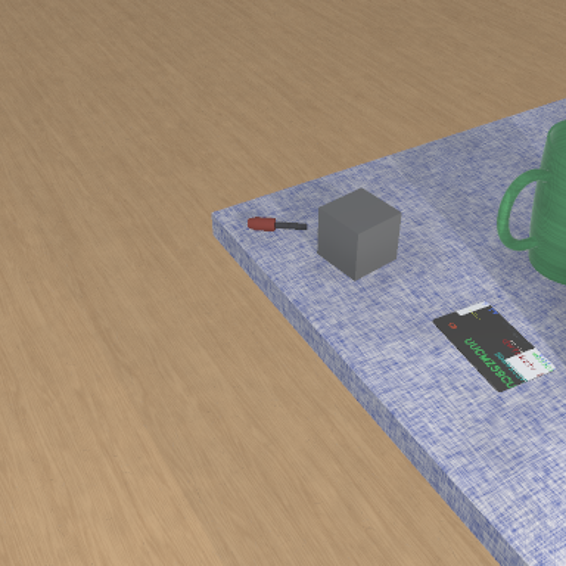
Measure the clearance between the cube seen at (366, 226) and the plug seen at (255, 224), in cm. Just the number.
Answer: 2.9
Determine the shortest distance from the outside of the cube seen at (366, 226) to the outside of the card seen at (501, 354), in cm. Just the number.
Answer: 7.5
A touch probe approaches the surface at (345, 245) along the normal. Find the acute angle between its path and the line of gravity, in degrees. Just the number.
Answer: 90
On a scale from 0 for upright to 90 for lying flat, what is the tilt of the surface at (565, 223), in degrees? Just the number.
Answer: 3
